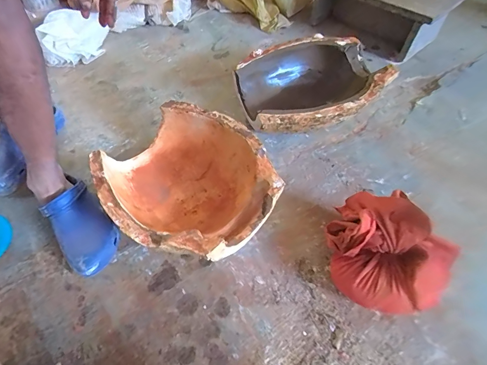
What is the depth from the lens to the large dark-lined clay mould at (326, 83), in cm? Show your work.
Edge pixels: (242, 109), (396, 68)
True size parallel to the image plane ≈ 41.0 cm
Size in the image = √((396 - 242)² + (109 - 68)²) = 159 px
Focal length ≈ 310 px
Depth = focal length · true size / size in the image = 310 · 41.0 / 159 = 79.9 cm
